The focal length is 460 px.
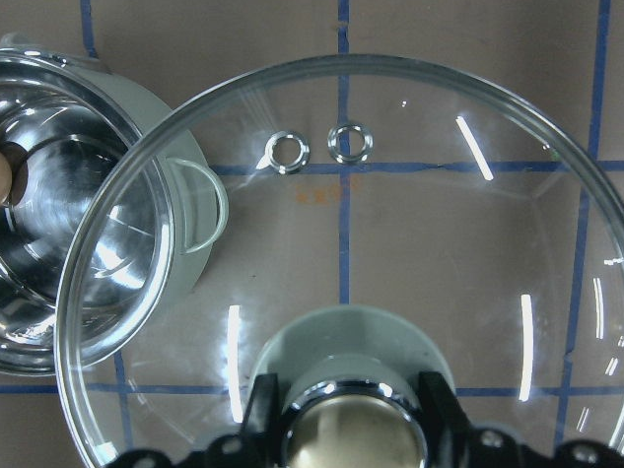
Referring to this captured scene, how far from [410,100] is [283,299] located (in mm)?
236

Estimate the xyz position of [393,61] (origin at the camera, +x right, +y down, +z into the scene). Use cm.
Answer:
(3.5, -7.4, 19.5)

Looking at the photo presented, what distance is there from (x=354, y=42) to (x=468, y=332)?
312 millimetres

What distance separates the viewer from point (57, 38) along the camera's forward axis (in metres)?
0.437

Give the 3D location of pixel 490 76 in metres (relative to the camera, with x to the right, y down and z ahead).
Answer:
(0.168, -0.148, 0.430)

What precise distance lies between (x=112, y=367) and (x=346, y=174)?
1.075 ft

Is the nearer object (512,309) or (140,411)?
(512,309)

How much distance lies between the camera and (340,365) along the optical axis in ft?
0.465

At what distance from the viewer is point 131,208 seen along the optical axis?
0.418 m

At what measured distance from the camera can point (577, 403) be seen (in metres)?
0.489

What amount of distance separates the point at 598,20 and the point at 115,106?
42.6 centimetres

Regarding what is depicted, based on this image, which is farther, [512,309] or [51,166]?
[512,309]

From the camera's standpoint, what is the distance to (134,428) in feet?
1.684

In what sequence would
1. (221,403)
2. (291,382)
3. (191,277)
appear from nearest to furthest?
(291,382)
(191,277)
(221,403)

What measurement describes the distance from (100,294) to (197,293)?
94mm

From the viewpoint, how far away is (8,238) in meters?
0.432

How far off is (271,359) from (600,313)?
444 mm

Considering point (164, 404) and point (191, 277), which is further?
point (164, 404)

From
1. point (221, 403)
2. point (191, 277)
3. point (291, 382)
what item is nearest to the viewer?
point (291, 382)

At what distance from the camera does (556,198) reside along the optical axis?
1.473 feet

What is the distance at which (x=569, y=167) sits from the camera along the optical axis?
0.196 meters

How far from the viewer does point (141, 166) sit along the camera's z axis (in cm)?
20.0

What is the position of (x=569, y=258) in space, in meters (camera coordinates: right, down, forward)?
(0.259, 0.025, 0.460)
